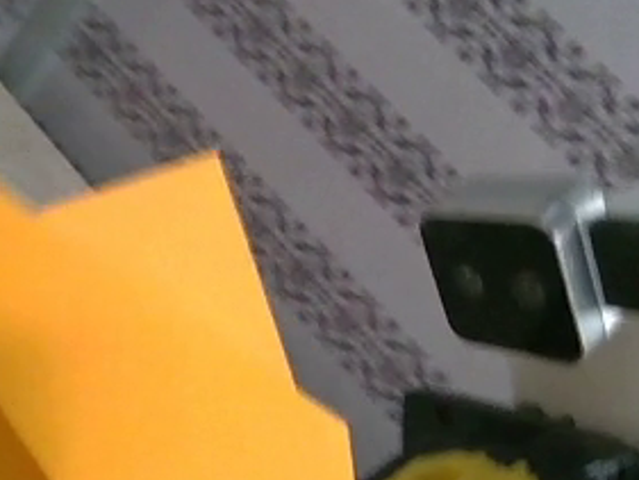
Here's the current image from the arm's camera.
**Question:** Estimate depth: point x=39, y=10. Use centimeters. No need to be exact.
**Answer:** 85 centimeters

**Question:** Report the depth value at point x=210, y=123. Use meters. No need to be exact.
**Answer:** 0.83 meters

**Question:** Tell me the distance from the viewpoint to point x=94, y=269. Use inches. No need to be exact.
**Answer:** 6 inches

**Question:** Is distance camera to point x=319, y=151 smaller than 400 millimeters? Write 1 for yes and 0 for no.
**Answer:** 0

